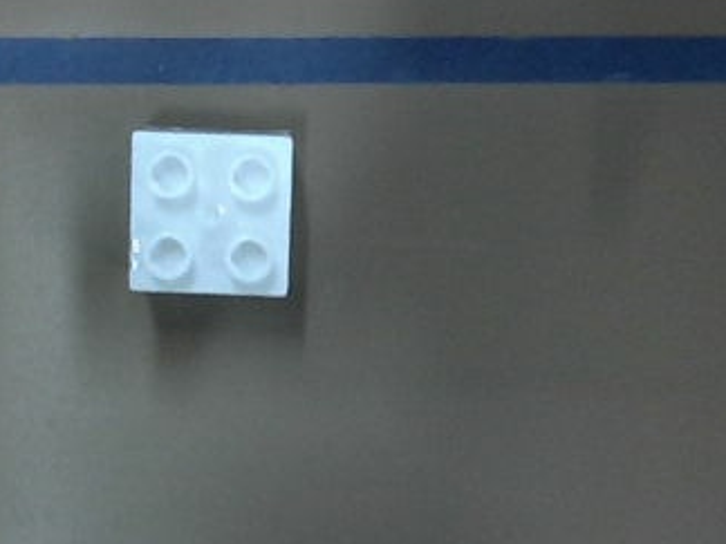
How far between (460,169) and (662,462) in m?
0.08

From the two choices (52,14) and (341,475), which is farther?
(341,475)

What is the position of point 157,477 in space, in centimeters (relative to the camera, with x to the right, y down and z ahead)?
(-4.5, 4.6, 22.8)

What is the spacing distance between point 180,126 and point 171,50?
0.053ft

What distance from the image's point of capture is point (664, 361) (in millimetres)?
235

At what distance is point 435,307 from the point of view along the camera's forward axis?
0.23 m

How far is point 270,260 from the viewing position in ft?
0.66

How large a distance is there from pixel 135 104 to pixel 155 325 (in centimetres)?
4.8

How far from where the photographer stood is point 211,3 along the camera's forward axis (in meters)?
0.21

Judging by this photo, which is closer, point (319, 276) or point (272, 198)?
point (272, 198)

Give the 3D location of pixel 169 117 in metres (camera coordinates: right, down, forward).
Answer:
(-0.041, -0.033, 0.217)

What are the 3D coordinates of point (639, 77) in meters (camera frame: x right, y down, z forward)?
(0.058, -0.041, 0.225)

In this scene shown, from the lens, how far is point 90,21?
0.696 feet

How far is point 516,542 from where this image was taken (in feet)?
0.78

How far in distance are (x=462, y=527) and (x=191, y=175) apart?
0.10 m

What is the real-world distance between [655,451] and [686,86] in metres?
0.08

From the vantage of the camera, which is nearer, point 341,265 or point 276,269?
point 276,269

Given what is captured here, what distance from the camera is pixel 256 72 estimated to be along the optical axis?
21.7 centimetres

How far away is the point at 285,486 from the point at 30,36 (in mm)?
112

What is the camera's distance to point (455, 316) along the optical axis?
229 mm

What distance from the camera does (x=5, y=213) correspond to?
0.22m
